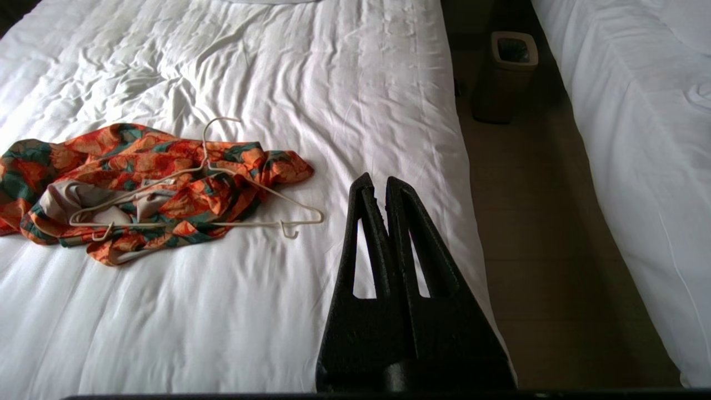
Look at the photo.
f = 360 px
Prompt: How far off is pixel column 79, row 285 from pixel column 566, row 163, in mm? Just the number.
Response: 1585

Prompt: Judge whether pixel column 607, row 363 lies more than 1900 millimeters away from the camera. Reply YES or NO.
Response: NO

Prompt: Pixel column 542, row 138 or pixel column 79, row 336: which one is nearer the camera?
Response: pixel column 79, row 336

